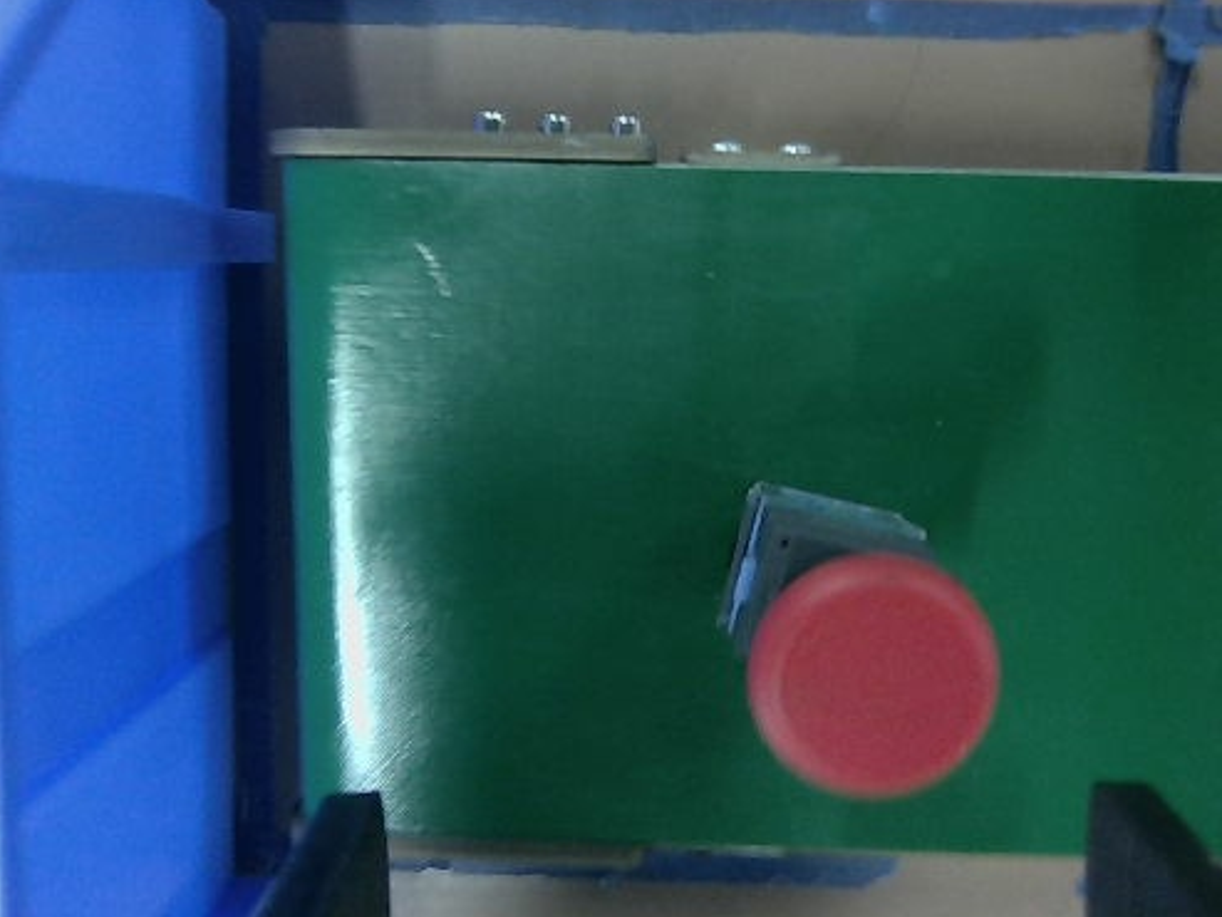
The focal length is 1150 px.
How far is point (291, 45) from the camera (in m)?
0.305
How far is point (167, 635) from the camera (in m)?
0.275
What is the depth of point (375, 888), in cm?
14.0
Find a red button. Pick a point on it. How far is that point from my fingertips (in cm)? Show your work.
Where the fingertips would meet: at (728, 817), depth ≈ 16.0 cm
Red button: at (871, 660), depth ≈ 18.9 cm
Forward = object depth − fingertip depth = 18.9 − 16.0 = 2.9 cm
Right of the fingertips ≈ 2.6 cm
Down from the fingertips ≈ -1.6 cm
Total distance = √(forward² + right² + down²) = √(2.9² + 2.6² + (-1.6)²) = 4.2 cm
